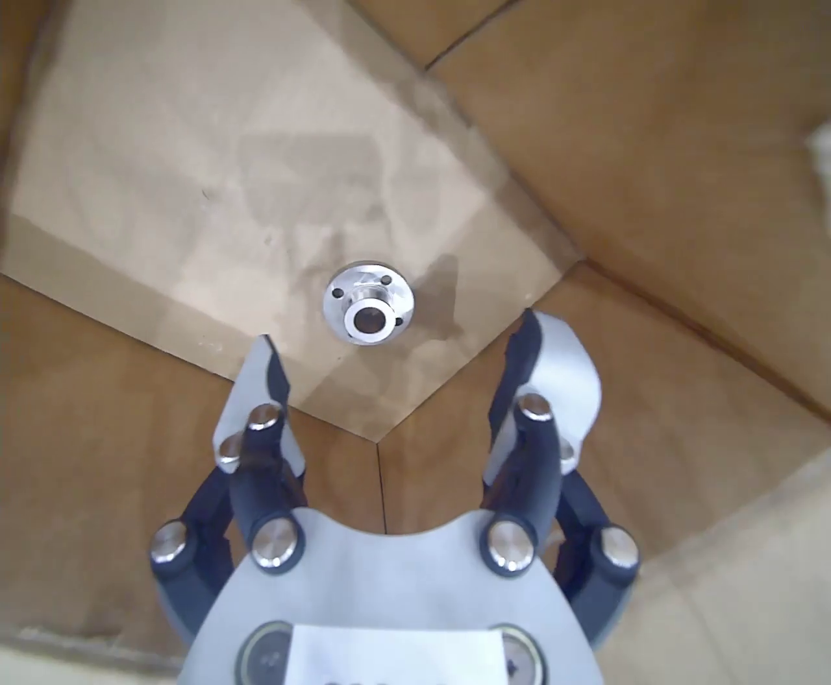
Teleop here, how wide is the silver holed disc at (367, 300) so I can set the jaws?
about 0.056 m
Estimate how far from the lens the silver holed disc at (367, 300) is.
about 0.182 m
